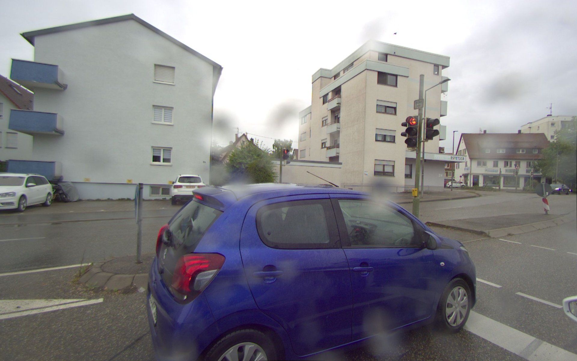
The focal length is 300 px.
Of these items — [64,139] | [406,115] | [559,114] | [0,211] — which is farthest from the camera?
[559,114]

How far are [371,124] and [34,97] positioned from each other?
1031 inches

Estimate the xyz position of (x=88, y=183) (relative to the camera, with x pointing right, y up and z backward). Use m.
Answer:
(-12.60, -0.03, -18.41)

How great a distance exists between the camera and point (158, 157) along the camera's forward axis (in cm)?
1982

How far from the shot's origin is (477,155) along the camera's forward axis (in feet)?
221

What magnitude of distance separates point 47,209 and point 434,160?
115 ft

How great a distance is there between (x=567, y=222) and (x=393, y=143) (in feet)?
66.6

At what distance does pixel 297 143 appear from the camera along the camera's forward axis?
2050 inches

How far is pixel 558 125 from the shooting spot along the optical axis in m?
60.1

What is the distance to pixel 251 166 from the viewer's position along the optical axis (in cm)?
1667

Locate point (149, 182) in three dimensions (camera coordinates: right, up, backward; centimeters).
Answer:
(-937, 2, -1959)

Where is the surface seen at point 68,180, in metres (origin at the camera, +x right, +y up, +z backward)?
(-13.14, 0.14, -17.50)

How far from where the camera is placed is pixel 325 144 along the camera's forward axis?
3687 centimetres

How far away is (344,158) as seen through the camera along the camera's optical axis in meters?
32.5

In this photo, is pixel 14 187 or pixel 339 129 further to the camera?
pixel 339 129

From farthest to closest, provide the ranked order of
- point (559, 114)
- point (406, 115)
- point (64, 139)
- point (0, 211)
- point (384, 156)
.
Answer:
point (559, 114) → point (384, 156) → point (64, 139) → point (0, 211) → point (406, 115)

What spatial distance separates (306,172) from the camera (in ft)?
66.2

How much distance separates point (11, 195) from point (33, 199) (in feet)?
5.91

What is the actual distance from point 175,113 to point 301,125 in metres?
32.3

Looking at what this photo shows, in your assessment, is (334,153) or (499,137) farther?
(499,137)

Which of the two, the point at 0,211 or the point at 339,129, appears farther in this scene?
the point at 339,129

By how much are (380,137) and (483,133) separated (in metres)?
53.2

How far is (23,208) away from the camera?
11817 mm
